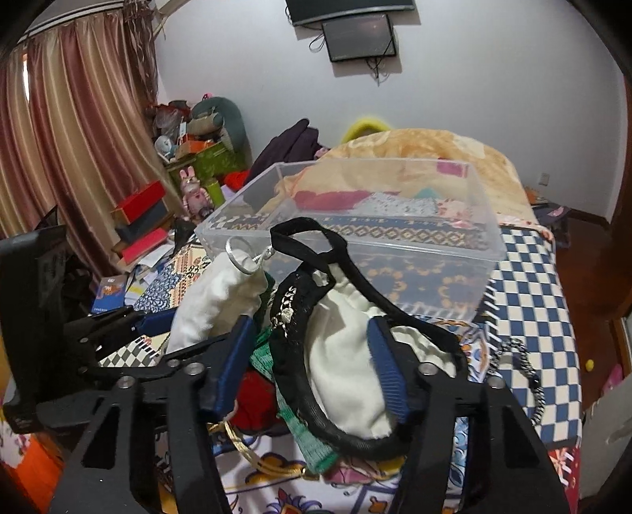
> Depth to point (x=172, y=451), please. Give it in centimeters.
4.0cm
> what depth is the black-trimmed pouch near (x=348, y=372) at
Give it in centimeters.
10.7cm
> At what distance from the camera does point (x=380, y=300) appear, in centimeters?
15.0cm
